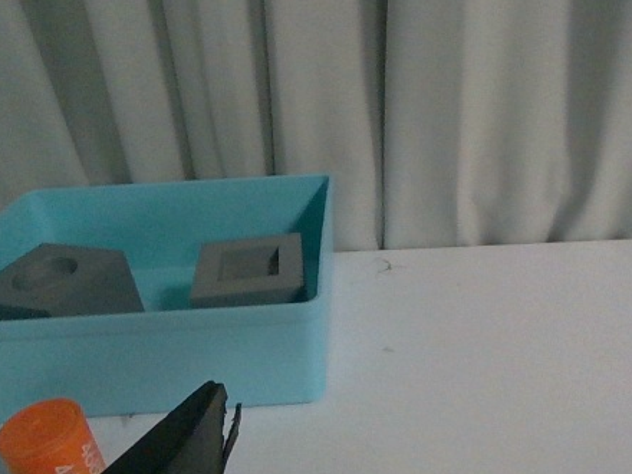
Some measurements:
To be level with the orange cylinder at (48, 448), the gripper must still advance 15 cm.
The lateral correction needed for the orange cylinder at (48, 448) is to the left.
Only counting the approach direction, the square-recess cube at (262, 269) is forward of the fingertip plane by 34 cm.
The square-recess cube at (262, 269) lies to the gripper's left.
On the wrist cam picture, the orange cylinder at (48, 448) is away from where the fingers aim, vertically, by 19 cm down.
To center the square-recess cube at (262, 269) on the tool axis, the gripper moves 12 cm left and 18 cm down.
